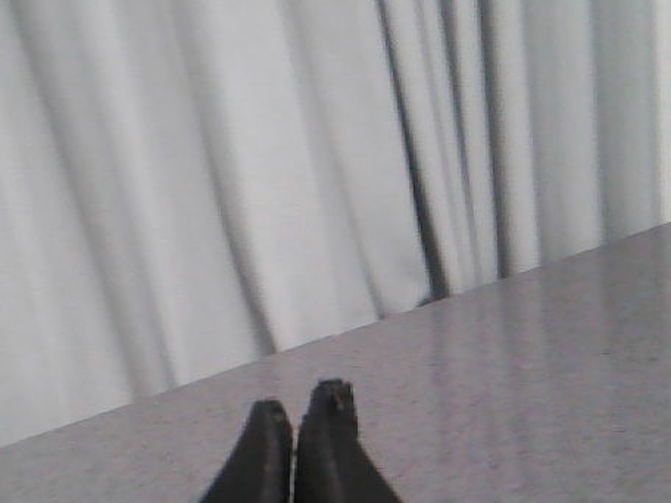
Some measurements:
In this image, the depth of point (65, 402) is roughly 64 centimetres.
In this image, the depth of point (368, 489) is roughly 9 centimetres.
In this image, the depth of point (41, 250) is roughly 59 centimetres.
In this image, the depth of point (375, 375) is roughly 68 centimetres.
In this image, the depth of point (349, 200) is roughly 81 centimetres.
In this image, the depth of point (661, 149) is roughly 103 centimetres.
